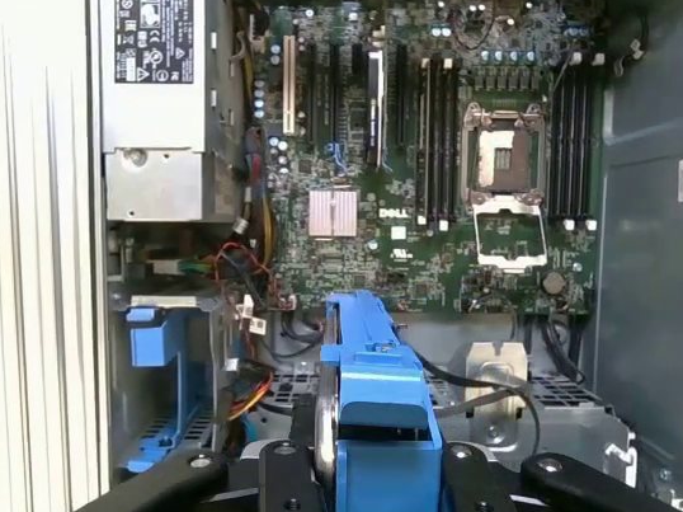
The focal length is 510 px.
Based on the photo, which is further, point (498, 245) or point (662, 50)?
point (498, 245)

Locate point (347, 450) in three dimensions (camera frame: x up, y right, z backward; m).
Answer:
(-0.039, 0.001, -0.101)

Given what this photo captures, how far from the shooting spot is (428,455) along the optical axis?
10.2cm

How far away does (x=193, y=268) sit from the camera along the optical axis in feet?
1.309

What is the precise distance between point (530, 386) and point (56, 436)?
458 mm

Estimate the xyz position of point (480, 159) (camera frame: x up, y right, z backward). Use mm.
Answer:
(89, 128, -472)

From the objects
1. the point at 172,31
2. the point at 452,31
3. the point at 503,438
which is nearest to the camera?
the point at 172,31

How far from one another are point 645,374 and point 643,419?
0.037 m

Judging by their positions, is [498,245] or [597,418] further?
[498,245]

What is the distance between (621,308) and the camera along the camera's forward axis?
44.4 cm

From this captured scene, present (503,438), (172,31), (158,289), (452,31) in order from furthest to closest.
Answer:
(452,31) > (503,438) > (158,289) > (172,31)

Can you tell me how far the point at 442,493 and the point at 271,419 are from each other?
12.48 inches

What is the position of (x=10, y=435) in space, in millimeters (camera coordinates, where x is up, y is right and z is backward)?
(-184, -340, -494)

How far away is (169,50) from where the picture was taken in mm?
315

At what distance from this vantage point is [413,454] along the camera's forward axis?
10.2 centimetres

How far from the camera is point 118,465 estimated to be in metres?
0.337

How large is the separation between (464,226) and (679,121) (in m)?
0.181

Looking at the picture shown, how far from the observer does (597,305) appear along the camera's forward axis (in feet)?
1.586

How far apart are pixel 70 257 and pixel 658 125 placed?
0.537 m

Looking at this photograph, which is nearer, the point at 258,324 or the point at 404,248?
the point at 258,324

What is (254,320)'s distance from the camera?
1.416 ft

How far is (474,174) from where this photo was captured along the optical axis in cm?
47.3

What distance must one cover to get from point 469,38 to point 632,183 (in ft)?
0.629
